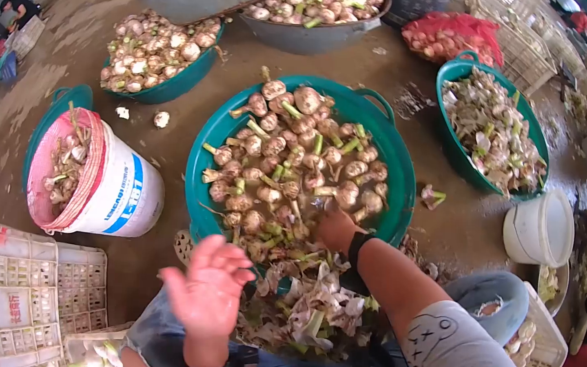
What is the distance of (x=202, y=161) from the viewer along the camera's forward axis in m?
0.62

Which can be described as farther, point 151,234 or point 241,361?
point 151,234

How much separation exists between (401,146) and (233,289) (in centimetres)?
51.7

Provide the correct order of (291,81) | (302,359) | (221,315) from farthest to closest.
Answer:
(291,81) > (302,359) > (221,315)

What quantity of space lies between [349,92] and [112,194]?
65.5 centimetres

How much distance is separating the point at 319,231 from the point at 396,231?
18.2cm

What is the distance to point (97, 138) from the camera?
1.341ft

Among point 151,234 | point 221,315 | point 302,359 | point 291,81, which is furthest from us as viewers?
point 151,234

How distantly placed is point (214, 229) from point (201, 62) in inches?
22.25

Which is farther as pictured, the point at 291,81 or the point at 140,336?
the point at 291,81

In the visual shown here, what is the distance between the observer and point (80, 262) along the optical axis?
55.9 centimetres

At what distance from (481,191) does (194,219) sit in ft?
3.15

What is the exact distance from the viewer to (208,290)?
27.1 centimetres

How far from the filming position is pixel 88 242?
69.1cm

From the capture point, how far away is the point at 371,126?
25.68 inches

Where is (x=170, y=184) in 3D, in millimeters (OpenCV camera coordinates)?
(-411, -5, 769)

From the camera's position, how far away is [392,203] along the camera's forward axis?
603mm

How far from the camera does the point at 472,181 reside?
0.75 metres

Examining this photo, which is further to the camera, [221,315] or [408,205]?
[408,205]

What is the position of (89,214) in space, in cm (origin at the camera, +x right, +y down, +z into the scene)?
(-46.2, 5.9, 42.7)

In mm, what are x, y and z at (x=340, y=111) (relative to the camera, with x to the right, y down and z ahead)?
(133, -206, 684)

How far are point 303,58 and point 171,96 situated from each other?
58.0 centimetres

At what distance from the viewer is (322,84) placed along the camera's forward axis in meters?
0.66
